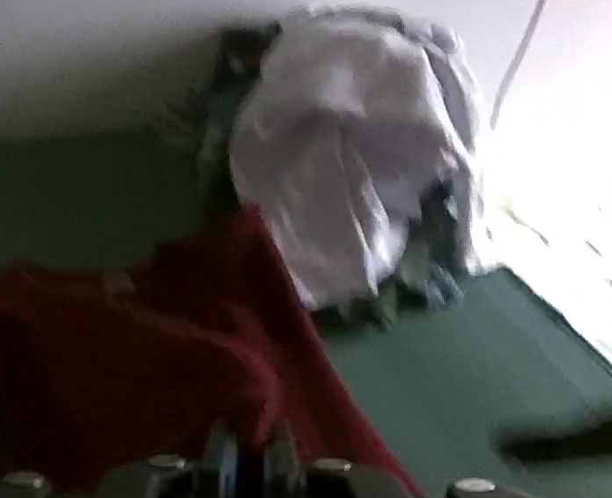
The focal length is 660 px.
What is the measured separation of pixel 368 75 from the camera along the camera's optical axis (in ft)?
1.781

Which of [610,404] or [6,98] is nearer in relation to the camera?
[610,404]

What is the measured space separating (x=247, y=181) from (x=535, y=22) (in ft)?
2.132

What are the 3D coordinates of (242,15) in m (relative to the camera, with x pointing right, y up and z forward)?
(-0.070, 0.266, 0.701)

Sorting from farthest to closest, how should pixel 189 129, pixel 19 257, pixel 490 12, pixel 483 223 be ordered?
pixel 490 12
pixel 189 129
pixel 483 223
pixel 19 257

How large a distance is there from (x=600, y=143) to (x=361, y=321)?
971 millimetres

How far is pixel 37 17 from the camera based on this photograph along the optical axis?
0.580m

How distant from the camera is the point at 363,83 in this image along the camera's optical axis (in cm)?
53.8

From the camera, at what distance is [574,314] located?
87.3cm

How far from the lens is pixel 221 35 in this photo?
0.705m

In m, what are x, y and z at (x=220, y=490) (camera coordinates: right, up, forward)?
(-0.013, -0.037, 0.095)

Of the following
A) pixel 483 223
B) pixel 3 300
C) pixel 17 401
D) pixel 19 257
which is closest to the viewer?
pixel 17 401

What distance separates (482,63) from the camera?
0.940m

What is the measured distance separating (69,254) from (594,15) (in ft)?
3.134

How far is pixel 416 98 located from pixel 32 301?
34.3 cm

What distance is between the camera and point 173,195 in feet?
2.044

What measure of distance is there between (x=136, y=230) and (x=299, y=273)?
159 mm

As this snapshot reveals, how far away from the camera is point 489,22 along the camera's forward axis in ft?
2.941

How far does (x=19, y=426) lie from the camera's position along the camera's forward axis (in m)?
0.343

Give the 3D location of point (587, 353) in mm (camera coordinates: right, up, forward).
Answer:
(268, -97, 568)

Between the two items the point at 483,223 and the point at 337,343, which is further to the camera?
the point at 483,223

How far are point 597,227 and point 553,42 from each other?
0.359 m

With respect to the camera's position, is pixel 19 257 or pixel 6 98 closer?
pixel 19 257
